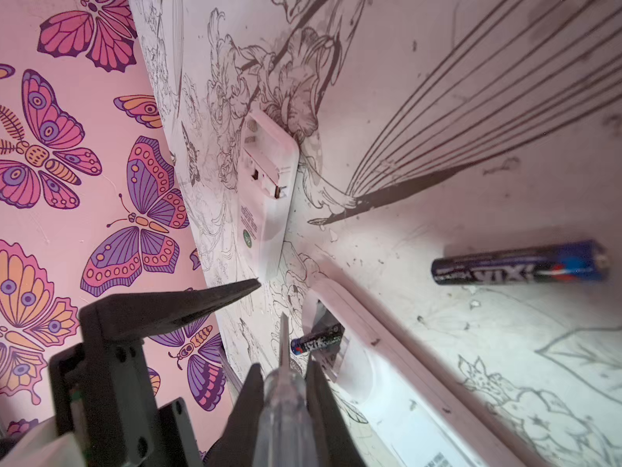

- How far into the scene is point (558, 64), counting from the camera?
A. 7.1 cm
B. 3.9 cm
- A
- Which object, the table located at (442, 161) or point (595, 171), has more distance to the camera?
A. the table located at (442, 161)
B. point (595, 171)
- A
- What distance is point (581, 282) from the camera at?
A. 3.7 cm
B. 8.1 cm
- B
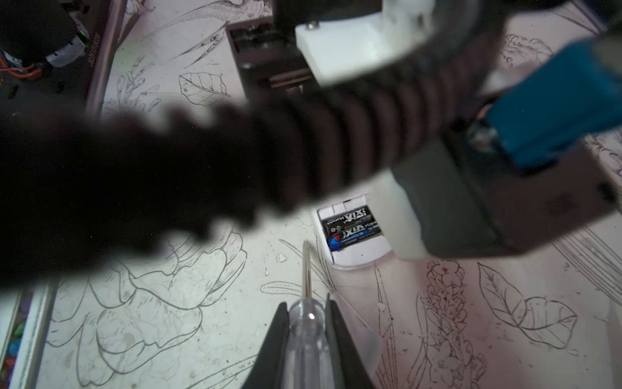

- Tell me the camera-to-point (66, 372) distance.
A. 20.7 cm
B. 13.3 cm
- B
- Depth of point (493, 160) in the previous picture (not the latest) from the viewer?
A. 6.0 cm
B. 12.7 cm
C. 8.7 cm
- C
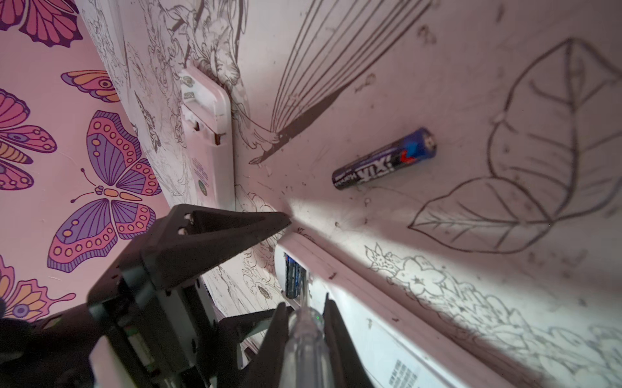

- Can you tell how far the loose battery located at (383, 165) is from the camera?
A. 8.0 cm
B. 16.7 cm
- A
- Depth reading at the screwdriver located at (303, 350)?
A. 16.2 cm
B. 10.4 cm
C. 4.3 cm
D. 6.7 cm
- D
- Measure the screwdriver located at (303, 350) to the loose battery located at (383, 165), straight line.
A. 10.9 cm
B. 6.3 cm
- B
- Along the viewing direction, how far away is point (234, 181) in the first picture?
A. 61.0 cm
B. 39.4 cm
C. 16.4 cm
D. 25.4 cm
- D
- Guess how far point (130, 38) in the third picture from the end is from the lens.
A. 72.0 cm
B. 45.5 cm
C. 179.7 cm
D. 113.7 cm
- B
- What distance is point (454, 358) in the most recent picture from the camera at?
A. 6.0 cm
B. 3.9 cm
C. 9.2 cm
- C
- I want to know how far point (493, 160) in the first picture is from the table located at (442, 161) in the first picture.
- 1.5 cm
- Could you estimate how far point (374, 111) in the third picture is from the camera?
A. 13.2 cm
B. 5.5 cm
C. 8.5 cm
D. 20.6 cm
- C
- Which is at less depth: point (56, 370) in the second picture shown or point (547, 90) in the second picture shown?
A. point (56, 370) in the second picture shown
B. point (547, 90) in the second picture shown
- B
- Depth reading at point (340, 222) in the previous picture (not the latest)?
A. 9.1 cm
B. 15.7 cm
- B
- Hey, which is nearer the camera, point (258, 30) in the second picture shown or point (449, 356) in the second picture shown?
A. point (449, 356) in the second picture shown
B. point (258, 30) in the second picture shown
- B
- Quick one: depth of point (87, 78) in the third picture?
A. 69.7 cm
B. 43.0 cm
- B
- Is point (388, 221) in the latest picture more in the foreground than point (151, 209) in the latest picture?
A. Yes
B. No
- A
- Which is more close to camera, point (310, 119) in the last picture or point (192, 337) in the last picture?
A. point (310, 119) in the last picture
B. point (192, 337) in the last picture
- A
